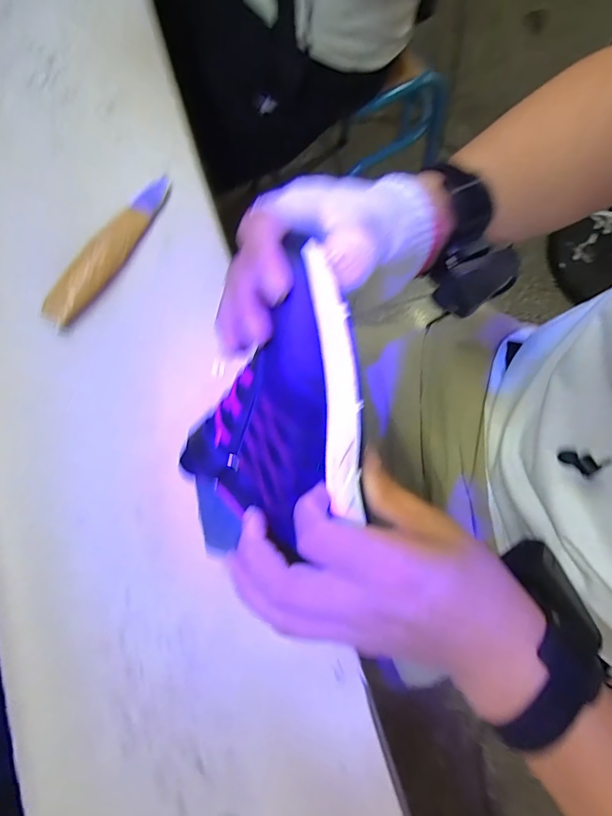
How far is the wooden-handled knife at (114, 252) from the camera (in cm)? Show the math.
Opposite edges: (169, 179), (49, 321)
True span parallel to the image plane: about 16.5 cm
Span in the image = sqrt((169 - 49)^2 + (321 - 179)^2) = 186 px
Focal length: about 410 px
Distance = focal length * true span / span in the image = 410 * 16.5 / 186 = 36.4 cm
